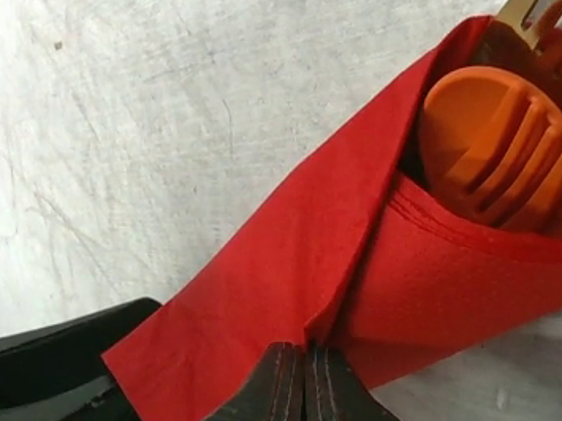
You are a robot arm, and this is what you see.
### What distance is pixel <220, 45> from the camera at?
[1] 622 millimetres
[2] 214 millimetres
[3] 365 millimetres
2

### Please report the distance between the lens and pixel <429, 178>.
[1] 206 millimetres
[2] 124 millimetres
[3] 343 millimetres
2

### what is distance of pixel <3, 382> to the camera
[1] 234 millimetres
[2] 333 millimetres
1

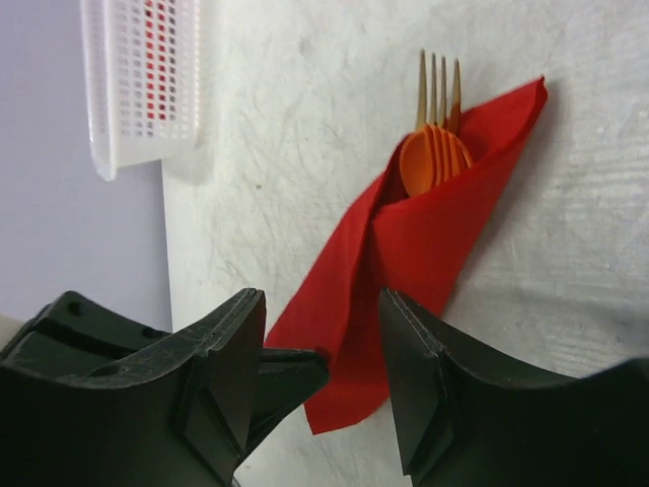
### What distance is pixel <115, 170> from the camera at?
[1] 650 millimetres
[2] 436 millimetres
2

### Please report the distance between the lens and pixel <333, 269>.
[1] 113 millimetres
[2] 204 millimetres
2

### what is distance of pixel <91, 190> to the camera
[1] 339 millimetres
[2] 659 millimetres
2

